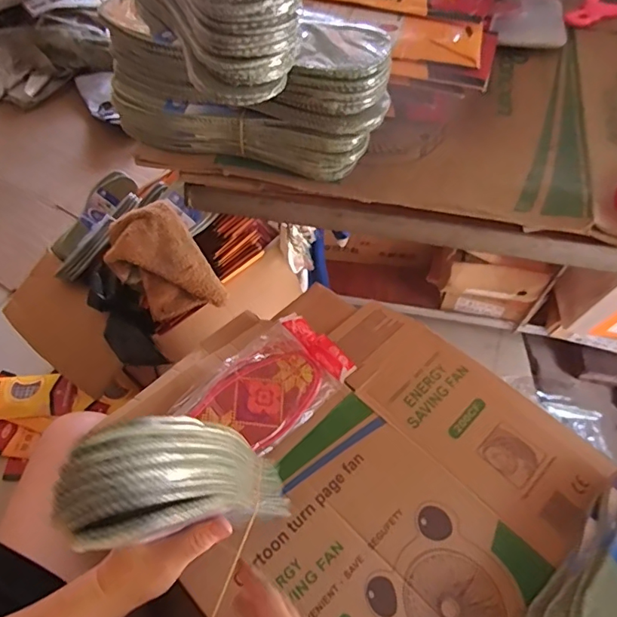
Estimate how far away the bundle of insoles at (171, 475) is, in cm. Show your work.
Edge pixels: (53, 510), (277, 469)
True span: about 15.1 cm
Apparent span = sqrt((277 - 53)^2 + (510 - 469)^2) = 228 px
Focal length: about 490 px
Distance = focal length * true span / apparent span = 490 * 15.1 / 228 = 32.5 cm
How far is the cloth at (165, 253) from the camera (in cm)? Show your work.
Edge pixels: (126, 213), (188, 312)
True span: about 19.6 cm
Apparent span = sqrt((188 - 126)^2 + (312 - 213)^2) = 117 px
Distance = focal length * true span / apparent span = 490 * 19.6 / 117 = 82.1 cm
